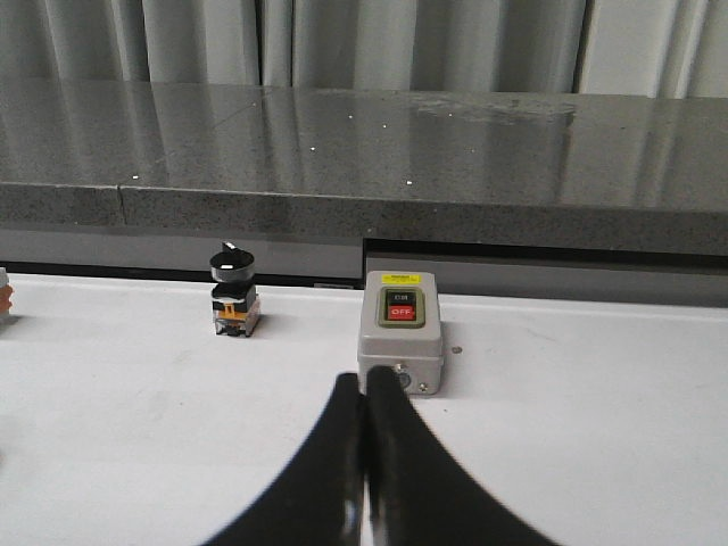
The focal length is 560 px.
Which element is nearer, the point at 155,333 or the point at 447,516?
the point at 447,516

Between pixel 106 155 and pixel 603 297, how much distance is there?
525mm

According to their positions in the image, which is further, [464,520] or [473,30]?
[473,30]

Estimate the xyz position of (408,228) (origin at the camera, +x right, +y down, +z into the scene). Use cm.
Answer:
(4.3, -2.8, 49.8)

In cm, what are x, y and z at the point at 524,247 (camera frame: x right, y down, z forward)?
(15.0, -1.1, 51.2)

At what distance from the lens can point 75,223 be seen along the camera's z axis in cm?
52.6

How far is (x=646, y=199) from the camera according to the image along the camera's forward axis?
495 millimetres

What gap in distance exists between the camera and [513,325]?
19.08 inches

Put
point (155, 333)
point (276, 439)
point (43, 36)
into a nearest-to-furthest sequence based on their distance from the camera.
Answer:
point (276, 439), point (155, 333), point (43, 36)

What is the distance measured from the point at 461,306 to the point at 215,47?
0.80 meters

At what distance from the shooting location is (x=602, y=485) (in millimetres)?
330

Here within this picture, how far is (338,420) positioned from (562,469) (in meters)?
0.30

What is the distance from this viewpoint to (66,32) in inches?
43.19

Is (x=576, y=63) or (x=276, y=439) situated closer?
(x=276, y=439)

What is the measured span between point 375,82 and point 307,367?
31.97 inches

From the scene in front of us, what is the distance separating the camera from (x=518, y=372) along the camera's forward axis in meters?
0.42

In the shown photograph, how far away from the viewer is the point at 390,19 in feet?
3.46

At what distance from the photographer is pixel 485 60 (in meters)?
1.06

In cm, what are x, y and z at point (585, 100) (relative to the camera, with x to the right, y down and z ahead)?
(39.1, -27.7, 98.3)

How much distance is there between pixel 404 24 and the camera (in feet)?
3.41

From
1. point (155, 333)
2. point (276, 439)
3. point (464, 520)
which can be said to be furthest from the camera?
point (155, 333)

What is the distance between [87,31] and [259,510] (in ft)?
4.14

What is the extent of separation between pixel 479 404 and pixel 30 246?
45.7cm
